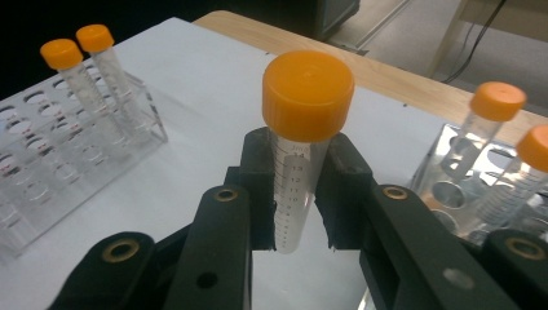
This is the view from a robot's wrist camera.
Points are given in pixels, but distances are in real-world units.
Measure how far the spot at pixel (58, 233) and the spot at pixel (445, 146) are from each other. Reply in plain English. The distance is about 0.306 metres.
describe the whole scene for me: A black two-finger gripper is holding a clear plastic tube with an orange screw cap over a white surface. A clear rack with two more capped tubes stands on the left, and another holder with similar tubes is on the right. Wooden edging and a floor with a dark cable are visible in the background.
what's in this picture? A black gripper holds an orange-capped clear tube above a white tabletop, with racks of similar tubes on either side.
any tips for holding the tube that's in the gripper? Keep it upright and grip the clear body below the cap with light, even pressure so it doesn't slip or get squashed.
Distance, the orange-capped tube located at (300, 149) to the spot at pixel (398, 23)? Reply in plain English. That's roughly 2.231 metres.
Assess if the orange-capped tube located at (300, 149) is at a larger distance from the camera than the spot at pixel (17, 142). no
